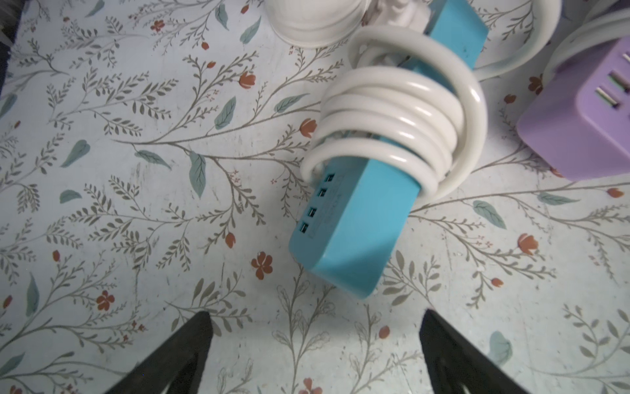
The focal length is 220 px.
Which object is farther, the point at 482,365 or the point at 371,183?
the point at 371,183

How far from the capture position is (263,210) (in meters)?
0.16

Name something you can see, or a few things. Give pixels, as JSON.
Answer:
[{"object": "cord", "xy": [392, 116]}]

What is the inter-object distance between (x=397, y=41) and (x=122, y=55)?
0.869ft

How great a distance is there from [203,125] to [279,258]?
0.12 meters

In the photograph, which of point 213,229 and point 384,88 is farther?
point 213,229

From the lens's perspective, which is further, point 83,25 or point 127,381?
point 83,25

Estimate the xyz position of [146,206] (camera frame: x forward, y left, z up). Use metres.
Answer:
(0.178, 0.136, -0.007)

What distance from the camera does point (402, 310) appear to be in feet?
0.45

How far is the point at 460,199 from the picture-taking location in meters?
0.15

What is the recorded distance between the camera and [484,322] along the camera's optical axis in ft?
0.43

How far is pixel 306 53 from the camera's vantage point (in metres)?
0.19

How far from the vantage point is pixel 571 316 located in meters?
0.12

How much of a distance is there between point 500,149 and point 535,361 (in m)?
0.12

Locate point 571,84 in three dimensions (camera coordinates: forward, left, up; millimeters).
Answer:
(103, -120, 49)

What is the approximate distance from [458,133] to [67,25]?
39.0 cm

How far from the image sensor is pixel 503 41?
16.3 centimetres

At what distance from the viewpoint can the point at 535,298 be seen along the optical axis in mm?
129
